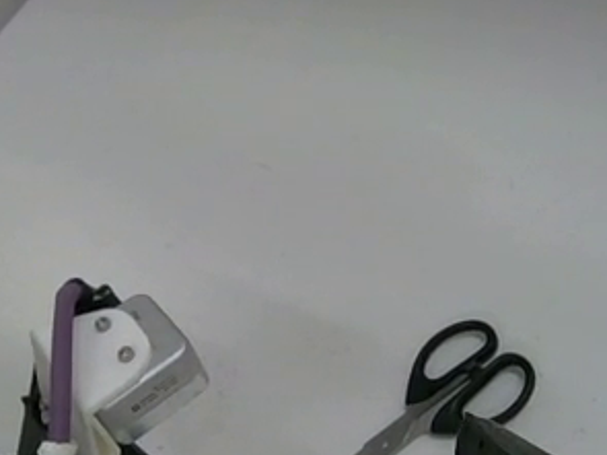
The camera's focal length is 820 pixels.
Work out how far point <122, 116> is from the camera's viewpoint. No need to be exact. Write numbers in words.
Answer:
Six hundred seventy-six millimetres.
In terms of distance from the camera, does point <381, 229> exceed point <5, 262>? Reply YES or NO.
Answer:
NO.
Estimate how far from the lens point <56, 418> is. No need to be exact. Write numbers in words.
Answer:
Two hundred seventy-four millimetres.
distance camera point <116, 75>
No need to be exact. Write numbers in words.
Answer:
Seven hundred thirteen millimetres.
